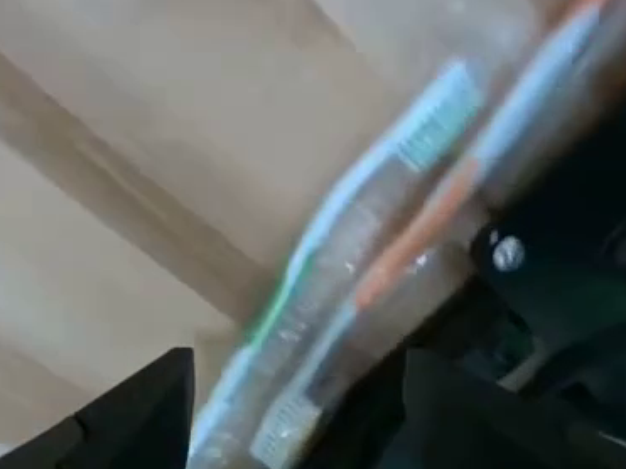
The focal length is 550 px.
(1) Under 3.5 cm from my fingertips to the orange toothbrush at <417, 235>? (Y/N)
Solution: N
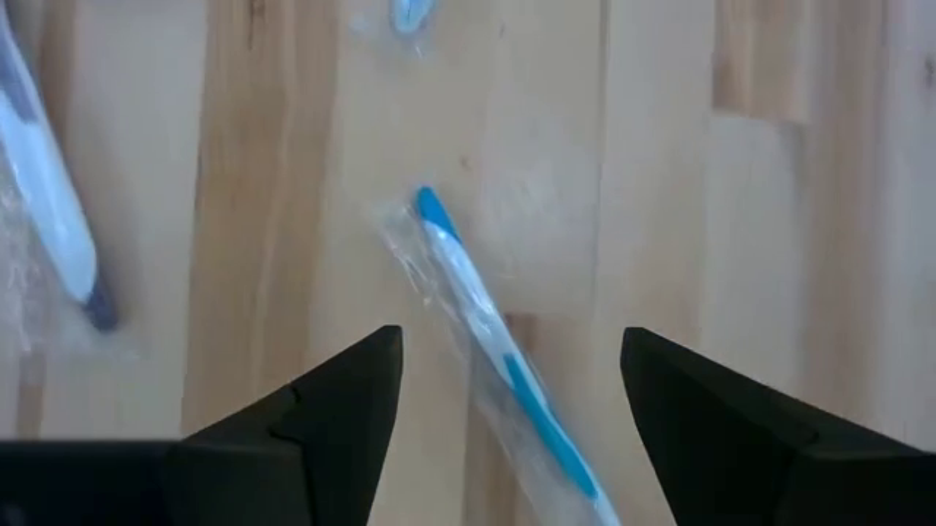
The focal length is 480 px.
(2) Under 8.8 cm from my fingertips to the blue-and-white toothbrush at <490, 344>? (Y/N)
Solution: Y
